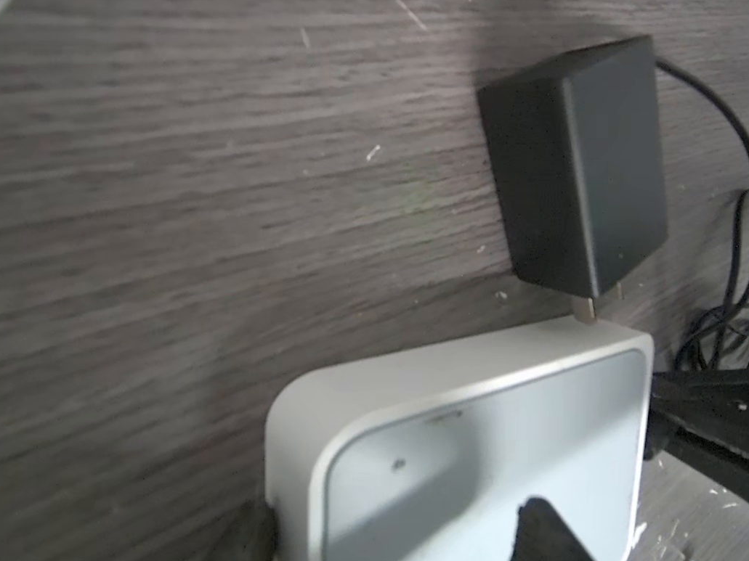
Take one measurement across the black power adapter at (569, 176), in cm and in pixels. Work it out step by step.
Physical size: about 4.0 cm
Edges: (496, 192), (663, 157)
Size in pixels = sqrt((663 - 496)^2 + (192 - 157)^2) = 171 px
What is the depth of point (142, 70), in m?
0.08
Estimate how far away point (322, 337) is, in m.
0.10
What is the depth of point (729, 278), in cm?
21.0
